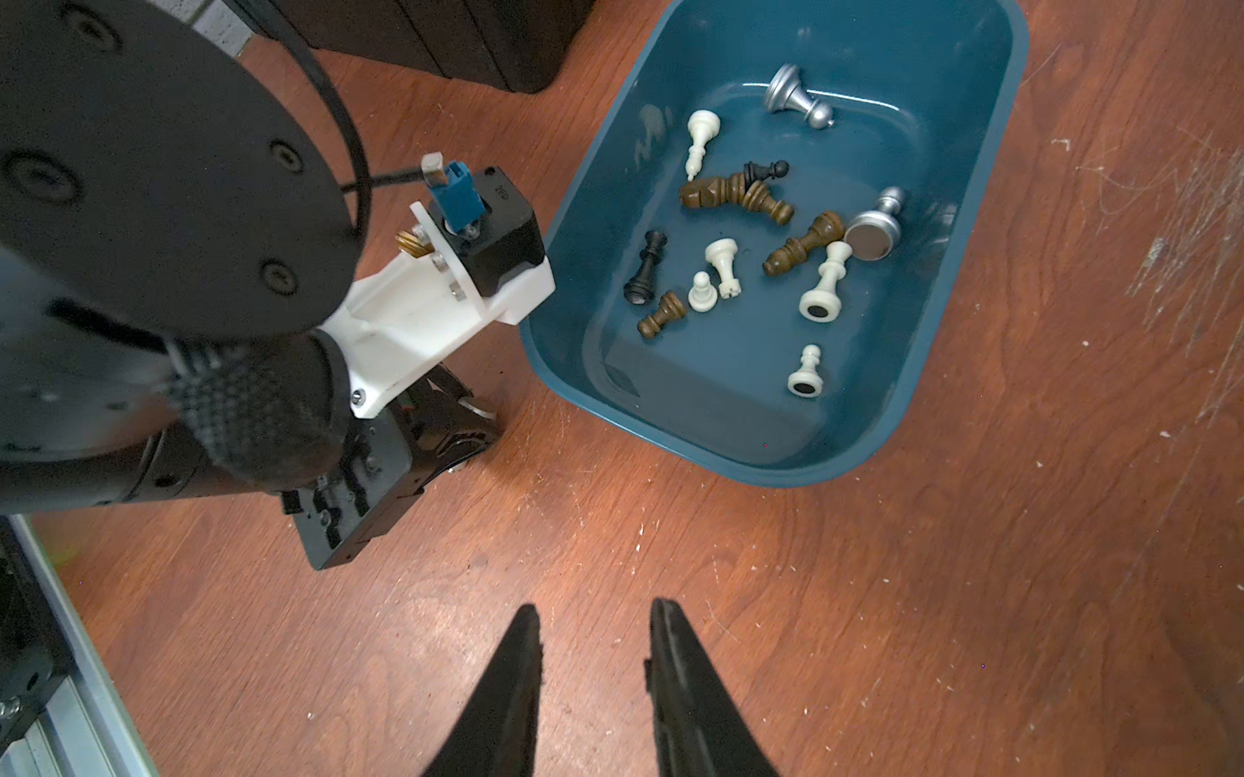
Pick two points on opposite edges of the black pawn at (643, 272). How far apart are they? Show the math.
Real span ≈ 4.4 cm
Endpoints: (636, 304), (653, 230)
Span in pixels = √((653 − 636)² + (304 − 230)²) = 76 px
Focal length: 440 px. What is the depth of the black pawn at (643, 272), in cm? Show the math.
Distance from the camera = focal length × real span / span in pixels = 440 × 4.4 / 76 = 25.5 cm
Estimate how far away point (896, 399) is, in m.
0.151
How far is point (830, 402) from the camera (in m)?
0.216
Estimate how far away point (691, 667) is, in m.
0.073
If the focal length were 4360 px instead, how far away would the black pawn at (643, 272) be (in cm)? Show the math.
Distance from the camera = focal length × real span / span in pixels = 4360 × 4.4 / 76 = 252.4 cm
